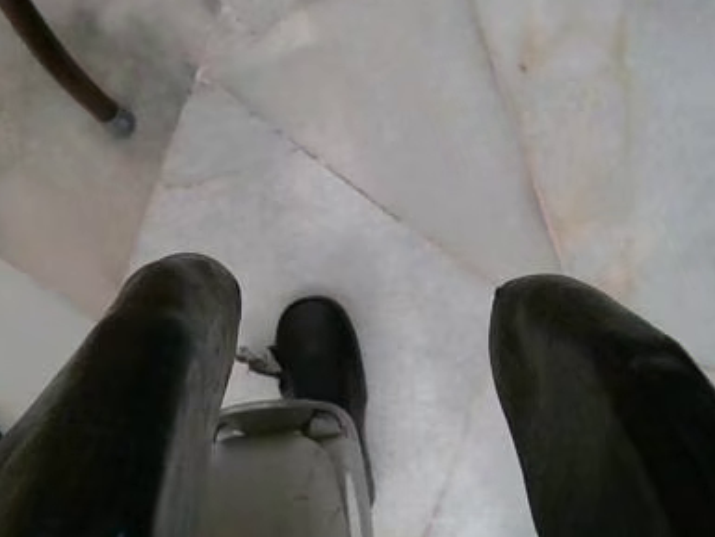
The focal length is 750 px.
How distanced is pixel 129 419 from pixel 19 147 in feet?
2.106

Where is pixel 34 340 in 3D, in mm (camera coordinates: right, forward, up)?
(-285, 636, -63)

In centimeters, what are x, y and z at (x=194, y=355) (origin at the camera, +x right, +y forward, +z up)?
(-1.7, 7.5, -0.9)

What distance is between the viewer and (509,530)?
646 millimetres

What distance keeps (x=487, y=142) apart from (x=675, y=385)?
58.0 centimetres

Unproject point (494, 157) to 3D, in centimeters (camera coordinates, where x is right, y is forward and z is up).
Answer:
(11.4, 63.3, 9.5)

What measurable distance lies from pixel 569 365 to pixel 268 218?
564 mm

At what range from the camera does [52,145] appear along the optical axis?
2.062 feet

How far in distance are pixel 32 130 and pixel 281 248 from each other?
241 millimetres

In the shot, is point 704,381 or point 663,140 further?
point 663,140

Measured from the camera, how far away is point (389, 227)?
2.084 feet

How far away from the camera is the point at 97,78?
0.626 m

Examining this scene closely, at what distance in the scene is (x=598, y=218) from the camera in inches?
25.13

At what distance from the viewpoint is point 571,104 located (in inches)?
24.89

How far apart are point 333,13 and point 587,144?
0.790 ft

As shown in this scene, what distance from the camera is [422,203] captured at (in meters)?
0.634

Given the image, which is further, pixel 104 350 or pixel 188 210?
pixel 188 210

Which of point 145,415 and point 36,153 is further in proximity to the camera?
point 36,153

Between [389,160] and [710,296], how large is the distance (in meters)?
0.293

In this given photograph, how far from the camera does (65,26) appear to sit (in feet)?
2.040

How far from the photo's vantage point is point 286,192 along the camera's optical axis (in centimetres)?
63.2
